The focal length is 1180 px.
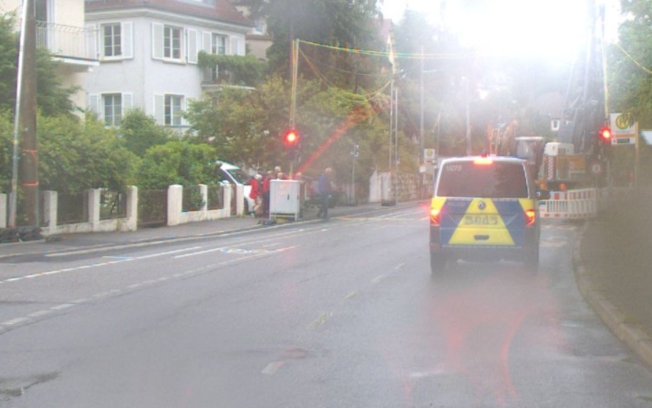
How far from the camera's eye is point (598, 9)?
7358 cm

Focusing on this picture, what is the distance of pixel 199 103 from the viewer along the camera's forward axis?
156 feet

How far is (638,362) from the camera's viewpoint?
33.7ft

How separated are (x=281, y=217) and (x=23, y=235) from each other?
1704cm

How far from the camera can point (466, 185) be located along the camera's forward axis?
19.6 m

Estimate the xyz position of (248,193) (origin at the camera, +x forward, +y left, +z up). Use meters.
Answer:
(45.04, 2.89, 0.38)

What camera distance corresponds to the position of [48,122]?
93.7ft

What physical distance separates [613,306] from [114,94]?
1693 inches

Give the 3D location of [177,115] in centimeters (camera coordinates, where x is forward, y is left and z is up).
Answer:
(5612, 695, 396)

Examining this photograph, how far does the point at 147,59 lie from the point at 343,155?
12047 millimetres

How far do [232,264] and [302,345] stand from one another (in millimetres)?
10348

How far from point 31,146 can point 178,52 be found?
31597mm

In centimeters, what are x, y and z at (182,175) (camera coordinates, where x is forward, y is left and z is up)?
(3763, 452, 85)

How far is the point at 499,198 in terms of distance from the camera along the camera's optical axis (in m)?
19.4

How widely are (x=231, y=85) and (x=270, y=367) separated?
159 ft

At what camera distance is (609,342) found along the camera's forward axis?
11.5 metres

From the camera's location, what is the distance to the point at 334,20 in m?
65.5

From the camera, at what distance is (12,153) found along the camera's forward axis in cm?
2599
